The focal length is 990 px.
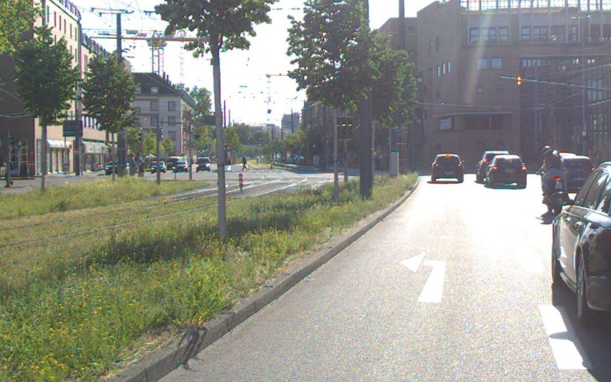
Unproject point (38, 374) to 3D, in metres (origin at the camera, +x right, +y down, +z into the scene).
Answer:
(-1.49, 0.98, 5.74)

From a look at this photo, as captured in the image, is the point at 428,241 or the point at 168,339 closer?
the point at 168,339

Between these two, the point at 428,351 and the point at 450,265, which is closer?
the point at 428,351

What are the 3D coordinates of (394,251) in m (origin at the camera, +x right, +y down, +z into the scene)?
(1.41, 0.92, 15.65)

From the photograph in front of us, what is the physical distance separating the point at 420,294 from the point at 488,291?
0.83 meters

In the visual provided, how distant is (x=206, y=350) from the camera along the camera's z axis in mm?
7721

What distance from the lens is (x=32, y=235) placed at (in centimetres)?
2216

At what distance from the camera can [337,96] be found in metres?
25.3

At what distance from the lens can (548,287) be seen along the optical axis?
37.3 ft

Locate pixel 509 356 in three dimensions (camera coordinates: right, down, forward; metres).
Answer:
(1.58, 1.22, 7.59)

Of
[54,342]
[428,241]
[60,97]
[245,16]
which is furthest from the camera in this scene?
[60,97]

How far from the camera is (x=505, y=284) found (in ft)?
38.6

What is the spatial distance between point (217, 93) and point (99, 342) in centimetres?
728

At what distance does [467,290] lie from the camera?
1111 cm

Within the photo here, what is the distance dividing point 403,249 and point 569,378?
8794 millimetres

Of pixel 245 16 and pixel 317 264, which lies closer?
pixel 317 264

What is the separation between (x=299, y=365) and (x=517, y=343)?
196 centimetres

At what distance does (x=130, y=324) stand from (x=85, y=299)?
1.06 m

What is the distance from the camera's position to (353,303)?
10255 mm

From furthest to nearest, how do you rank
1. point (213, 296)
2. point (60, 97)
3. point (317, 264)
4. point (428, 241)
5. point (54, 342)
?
point (60, 97)
point (428, 241)
point (317, 264)
point (213, 296)
point (54, 342)

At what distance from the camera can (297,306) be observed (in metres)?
10.1

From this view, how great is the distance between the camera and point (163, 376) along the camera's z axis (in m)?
6.75

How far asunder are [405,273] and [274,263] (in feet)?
5.60
